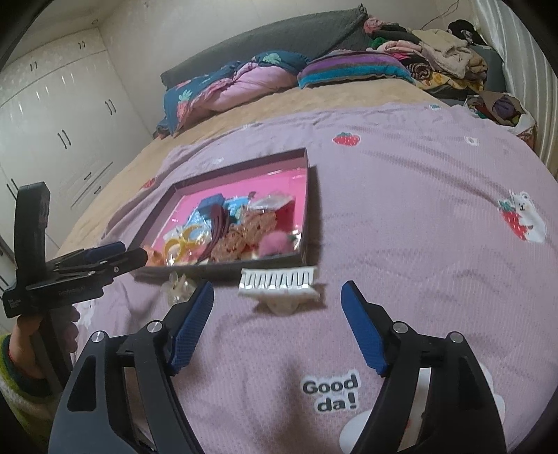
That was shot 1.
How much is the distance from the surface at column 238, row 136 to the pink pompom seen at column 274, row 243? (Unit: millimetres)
Approx. 492mm.
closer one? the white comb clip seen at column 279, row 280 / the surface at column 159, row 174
The white comb clip seen at column 279, row 280.
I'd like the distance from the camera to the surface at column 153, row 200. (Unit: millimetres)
Approx. 477mm.
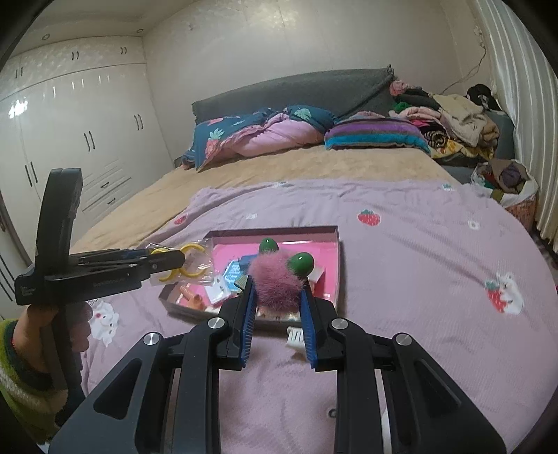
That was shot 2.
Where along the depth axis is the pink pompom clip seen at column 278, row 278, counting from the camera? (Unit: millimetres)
Approx. 118mm.
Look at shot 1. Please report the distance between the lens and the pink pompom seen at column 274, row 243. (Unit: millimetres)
Approx. 221mm.
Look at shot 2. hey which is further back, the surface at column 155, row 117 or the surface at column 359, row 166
The surface at column 155, row 117.
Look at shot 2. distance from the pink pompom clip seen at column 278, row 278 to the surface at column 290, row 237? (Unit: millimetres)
Approx. 346mm.
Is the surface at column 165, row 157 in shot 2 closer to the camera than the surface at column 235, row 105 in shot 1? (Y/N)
N.
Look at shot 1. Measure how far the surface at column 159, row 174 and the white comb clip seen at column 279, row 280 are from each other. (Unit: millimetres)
Approx. 573mm.
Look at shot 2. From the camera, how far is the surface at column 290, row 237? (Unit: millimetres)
Approx. 462mm.
